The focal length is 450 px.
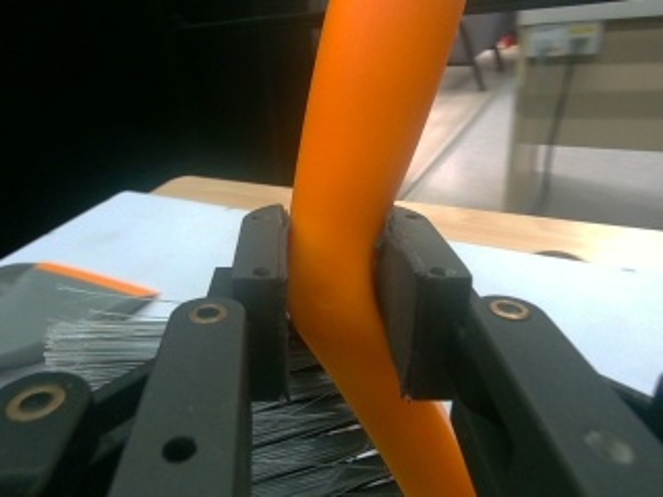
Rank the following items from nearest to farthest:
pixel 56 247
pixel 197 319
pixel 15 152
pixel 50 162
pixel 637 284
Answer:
1. pixel 197 319
2. pixel 637 284
3. pixel 56 247
4. pixel 15 152
5. pixel 50 162

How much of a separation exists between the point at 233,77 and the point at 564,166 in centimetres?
130.7

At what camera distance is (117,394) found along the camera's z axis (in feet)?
0.220

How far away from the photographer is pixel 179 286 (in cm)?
41.2

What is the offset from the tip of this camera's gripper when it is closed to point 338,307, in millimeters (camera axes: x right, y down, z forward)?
(1, 6, -19)

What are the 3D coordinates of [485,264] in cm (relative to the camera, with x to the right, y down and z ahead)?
(13.0, 1.3, 39.2)

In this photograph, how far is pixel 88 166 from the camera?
45.69 inches

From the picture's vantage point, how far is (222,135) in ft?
5.078

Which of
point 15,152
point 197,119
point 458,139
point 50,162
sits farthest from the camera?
point 458,139

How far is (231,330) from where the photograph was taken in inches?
2.61

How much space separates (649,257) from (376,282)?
0.399m

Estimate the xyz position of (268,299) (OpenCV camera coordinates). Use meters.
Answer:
(-0.011, 0.008, 0.075)

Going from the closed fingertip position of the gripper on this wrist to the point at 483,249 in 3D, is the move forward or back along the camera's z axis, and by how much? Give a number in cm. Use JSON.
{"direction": "forward", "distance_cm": 29.9}

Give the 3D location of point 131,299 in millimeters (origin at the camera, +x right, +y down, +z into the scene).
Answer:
(-173, 44, 377)

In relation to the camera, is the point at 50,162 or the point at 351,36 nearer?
the point at 351,36

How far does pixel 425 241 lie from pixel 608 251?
396 mm

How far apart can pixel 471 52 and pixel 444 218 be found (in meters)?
3.370

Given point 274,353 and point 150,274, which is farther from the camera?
point 150,274

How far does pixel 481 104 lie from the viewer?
303.2 centimetres

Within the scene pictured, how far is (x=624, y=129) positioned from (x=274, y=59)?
1.065 metres

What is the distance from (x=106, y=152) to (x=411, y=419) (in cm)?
132.1

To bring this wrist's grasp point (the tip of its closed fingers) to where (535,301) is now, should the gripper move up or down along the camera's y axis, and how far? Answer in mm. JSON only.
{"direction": "down", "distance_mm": 33}

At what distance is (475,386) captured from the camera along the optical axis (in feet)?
0.241

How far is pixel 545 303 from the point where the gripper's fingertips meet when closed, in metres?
0.280

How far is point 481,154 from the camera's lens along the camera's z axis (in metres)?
2.327

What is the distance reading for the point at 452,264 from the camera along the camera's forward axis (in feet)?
0.266

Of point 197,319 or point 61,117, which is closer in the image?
point 197,319
